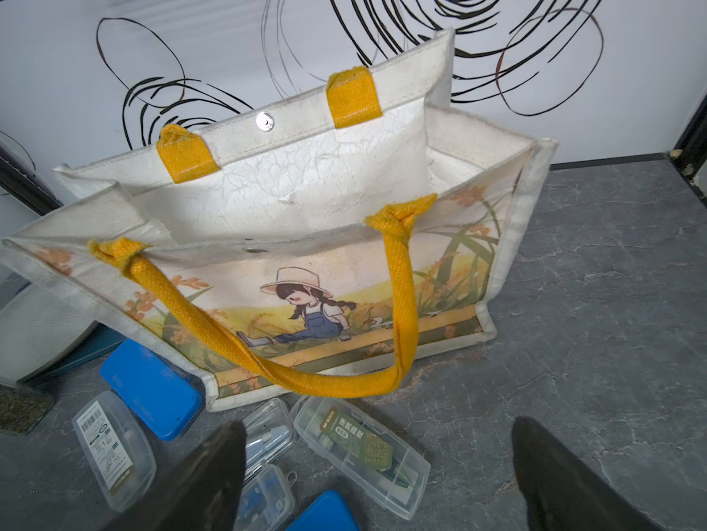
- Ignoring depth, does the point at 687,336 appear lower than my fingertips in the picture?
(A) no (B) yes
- A
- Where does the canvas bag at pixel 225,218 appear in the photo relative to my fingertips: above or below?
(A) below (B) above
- B
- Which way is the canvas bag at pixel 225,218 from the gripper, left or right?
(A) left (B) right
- A
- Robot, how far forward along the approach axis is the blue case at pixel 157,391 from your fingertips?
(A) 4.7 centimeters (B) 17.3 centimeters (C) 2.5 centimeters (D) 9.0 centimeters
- B
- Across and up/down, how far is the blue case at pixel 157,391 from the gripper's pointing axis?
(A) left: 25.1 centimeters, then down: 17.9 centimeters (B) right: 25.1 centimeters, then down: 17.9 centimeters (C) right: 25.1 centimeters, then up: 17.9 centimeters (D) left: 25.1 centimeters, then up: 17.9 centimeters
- A
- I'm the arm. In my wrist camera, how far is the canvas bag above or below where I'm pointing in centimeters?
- up: 0.4 centimeters
